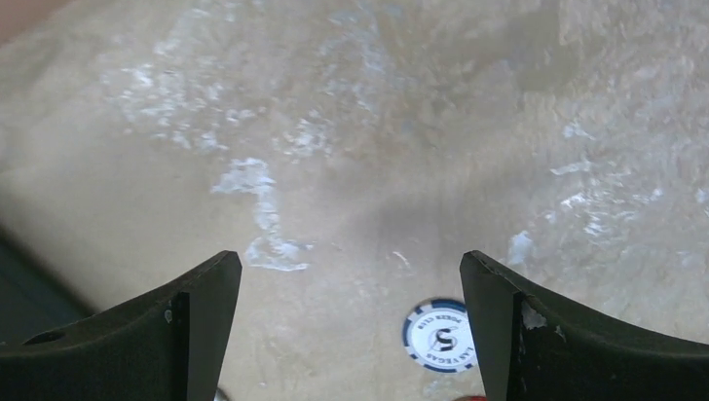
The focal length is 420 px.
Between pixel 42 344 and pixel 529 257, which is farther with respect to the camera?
pixel 529 257

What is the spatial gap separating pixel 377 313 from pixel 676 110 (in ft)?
0.478

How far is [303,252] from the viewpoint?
202 millimetres

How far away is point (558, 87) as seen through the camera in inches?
6.14

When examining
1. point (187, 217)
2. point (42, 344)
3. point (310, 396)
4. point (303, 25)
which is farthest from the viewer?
point (310, 396)

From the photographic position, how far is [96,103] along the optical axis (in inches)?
7.90

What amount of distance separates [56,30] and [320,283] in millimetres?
168

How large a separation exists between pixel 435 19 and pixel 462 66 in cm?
2.0

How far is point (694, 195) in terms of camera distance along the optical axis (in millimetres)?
157

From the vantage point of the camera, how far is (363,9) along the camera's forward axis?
16.2cm

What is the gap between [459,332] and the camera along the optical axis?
0.195 metres

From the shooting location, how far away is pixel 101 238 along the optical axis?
0.744 feet

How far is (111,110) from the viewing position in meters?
0.200

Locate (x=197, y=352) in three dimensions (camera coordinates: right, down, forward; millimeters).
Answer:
(-41, 39, 107)

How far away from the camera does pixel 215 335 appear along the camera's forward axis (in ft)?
0.402

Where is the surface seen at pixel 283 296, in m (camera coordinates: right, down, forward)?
(-0.036, 0.049, 0.213)

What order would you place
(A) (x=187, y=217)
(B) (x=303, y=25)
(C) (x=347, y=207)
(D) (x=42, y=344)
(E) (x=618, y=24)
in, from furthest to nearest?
(A) (x=187, y=217), (C) (x=347, y=207), (B) (x=303, y=25), (E) (x=618, y=24), (D) (x=42, y=344)

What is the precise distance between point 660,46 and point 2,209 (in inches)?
12.68

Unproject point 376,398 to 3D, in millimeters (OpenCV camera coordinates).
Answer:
(12, 106, 222)

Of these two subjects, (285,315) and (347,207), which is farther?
(285,315)

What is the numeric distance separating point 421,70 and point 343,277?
0.100 meters

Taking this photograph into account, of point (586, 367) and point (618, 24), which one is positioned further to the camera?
point (618, 24)

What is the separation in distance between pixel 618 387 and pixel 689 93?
0.438 feet
